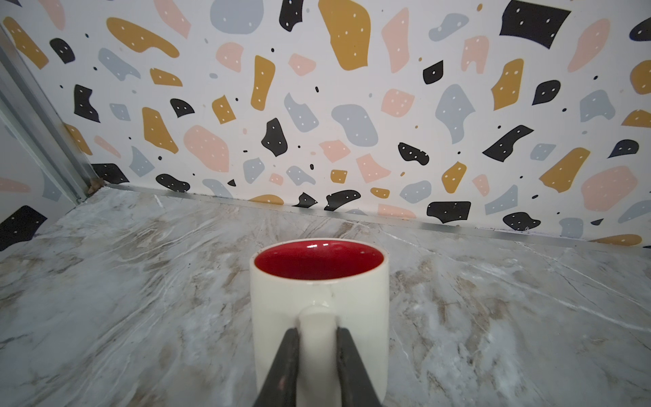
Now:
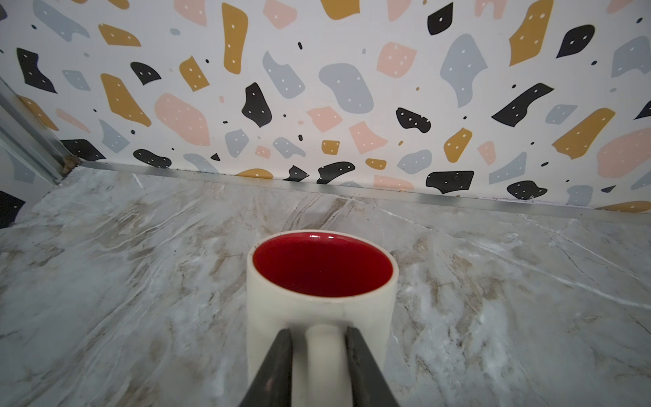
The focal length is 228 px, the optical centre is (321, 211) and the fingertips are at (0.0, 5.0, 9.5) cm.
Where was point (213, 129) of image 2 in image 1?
[233, 157]
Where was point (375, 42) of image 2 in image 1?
[380, 88]
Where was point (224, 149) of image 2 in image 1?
[241, 175]
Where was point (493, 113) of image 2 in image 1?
[483, 149]
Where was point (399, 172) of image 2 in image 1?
[401, 201]
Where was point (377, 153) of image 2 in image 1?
[381, 183]
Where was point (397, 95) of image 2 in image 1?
[399, 132]
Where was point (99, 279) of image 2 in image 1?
[115, 288]
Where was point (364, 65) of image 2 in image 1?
[370, 107]
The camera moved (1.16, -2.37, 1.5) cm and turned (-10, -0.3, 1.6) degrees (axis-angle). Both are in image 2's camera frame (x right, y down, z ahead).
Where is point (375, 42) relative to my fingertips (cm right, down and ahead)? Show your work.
Match in image 1: (380, 88)
Lens distortion: small
Corrected for the turn = (380, 88) rotated by (10, 0.3, -1.6) degrees = (384, 28)
Parallax in y = 28 − 42 = -14 px
Pixels from centre = 28 − 211 = -183 px
Depth = (focal length × move down − pixels from centre × move ahead) ÷ parallax = (228 × (-2.37) − (-183) × 1.5) ÷ (-14) = (-540.36 − (-274.5)) ÷ (-14) = -265.86 ÷ (-14) = 19.0 cm
Right of the camera ≈ 4.5 cm
Down from the camera ≈ -13.2 cm
Offset = (right, down, depth) − fingertips = (4.5, -13.2, 19.0) − (0.0, 5.0, 9.5) = (4.5, -18.2, 9.5) cm
Between the fingers? no
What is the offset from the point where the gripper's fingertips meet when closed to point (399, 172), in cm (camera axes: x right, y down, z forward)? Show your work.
Match in image 1: (401, 201)
Lens distortion: small, but non-square pixels can throw off triangulation
Estimated depth ≈ 29.6 cm
Right of the camera ≈ 10.0 cm
Down from the camera ≈ -4.7 cm
Offset = (right, down, depth) − fingertips = (10.0, -4.7, 29.6) − (0.0, 5.0, 9.5) = (10.0, -9.7, 20.1) cm
Between the fingers? no
